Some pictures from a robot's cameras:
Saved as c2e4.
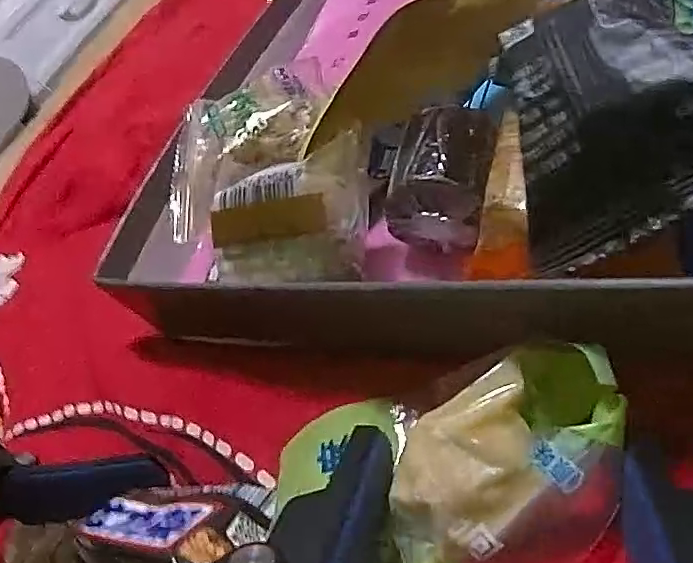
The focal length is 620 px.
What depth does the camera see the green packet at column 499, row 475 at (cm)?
10 cm
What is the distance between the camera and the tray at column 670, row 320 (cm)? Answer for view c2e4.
9 cm
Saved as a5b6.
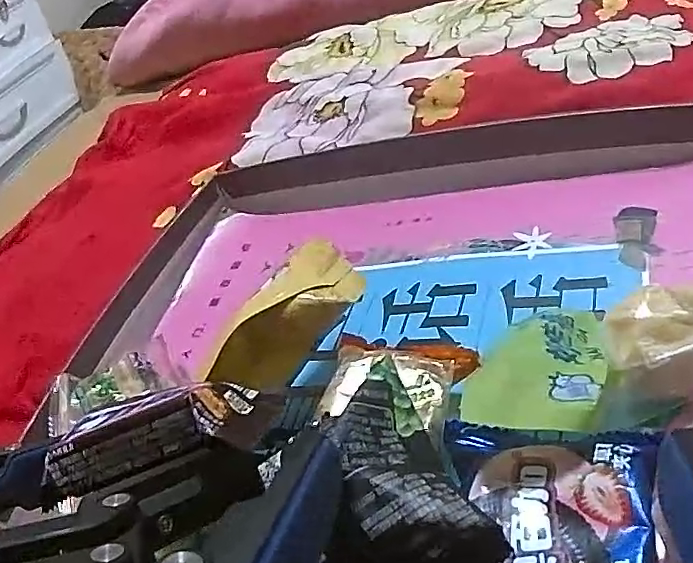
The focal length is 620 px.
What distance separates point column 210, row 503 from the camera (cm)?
14 cm
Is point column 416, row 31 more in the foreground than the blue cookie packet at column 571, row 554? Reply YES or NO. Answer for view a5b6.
NO
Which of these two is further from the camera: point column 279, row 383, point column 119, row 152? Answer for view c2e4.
point column 119, row 152
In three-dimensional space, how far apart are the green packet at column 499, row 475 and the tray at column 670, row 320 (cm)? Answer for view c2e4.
4 cm
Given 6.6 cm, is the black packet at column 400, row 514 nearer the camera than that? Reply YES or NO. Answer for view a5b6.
NO
